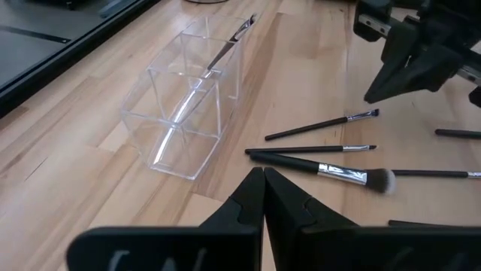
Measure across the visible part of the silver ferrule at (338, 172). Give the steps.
Actual span ≈ 4.5 cm
Edges: (318, 169), (366, 178)
Span in the image = √((366 - 318)² + (178 - 169)²) = 49 px
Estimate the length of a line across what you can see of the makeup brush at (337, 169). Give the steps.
Actual span ≈ 11.5 cm
Edges: (274, 153), (395, 184)
Span in the image = √((395 - 274)² + (184 - 153)²) = 125 px
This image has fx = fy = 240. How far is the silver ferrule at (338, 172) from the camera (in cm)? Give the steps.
Distance = focal length × actual span / span in the image = 240 × 4.5 / 49 = 22.0 cm
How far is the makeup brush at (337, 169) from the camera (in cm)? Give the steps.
Distance = focal length × actual span / span in the image = 240 × 11.5 / 125 = 22.1 cm
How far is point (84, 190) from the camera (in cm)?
22.0
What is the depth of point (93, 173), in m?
0.232
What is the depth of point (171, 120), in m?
0.280
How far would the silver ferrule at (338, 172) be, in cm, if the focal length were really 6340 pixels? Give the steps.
Distance = focal length × actual span / span in the image = 6340 × 4.5 / 49 = 582.2 cm
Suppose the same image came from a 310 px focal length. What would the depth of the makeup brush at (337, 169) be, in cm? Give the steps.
Distance = focal length × actual span / span in the image = 310 × 11.5 / 125 = 28.5 cm
